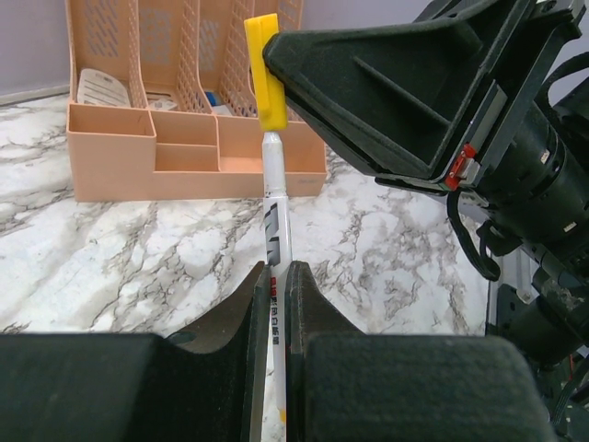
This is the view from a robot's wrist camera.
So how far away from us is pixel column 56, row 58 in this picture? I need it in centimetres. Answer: Approx. 56.9 centimetres.
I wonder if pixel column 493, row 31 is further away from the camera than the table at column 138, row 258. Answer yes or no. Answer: No.
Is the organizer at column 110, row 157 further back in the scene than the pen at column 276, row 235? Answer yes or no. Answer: Yes.
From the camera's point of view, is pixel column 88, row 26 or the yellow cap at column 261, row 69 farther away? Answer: Pixel column 88, row 26.
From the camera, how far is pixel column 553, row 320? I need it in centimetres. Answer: Approx. 38.0 centimetres.
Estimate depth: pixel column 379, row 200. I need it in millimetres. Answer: Approx. 599 millimetres.
